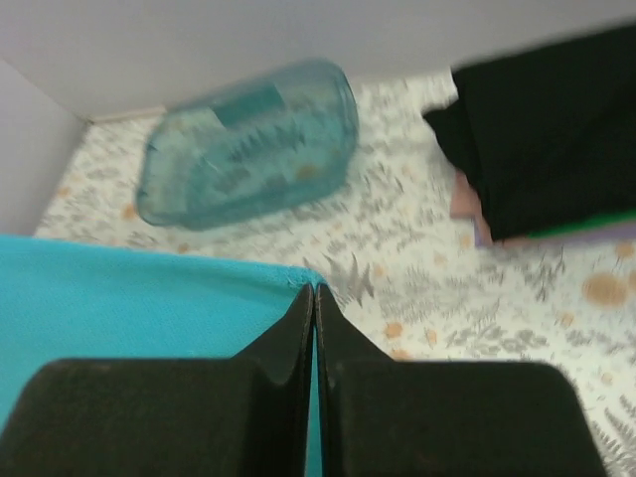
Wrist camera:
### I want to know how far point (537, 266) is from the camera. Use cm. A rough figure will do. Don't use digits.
forty-six centimetres

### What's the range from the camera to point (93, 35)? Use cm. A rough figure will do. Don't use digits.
seventy-one centimetres

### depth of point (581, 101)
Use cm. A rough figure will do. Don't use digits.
forty-one centimetres

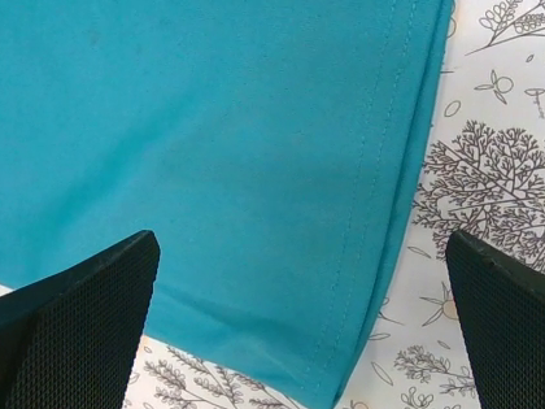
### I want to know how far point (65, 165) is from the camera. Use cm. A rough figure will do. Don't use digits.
twenty-six centimetres

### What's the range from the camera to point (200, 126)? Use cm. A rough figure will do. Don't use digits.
twenty-three centimetres

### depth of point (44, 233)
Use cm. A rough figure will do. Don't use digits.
twenty-eight centimetres

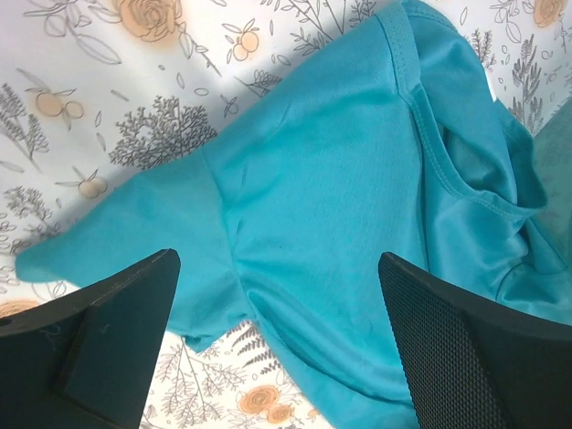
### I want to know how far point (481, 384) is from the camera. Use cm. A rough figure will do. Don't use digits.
seven centimetres

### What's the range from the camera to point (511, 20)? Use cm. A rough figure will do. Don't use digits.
twenty-four centimetres

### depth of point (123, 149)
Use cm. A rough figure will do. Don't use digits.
nineteen centimetres

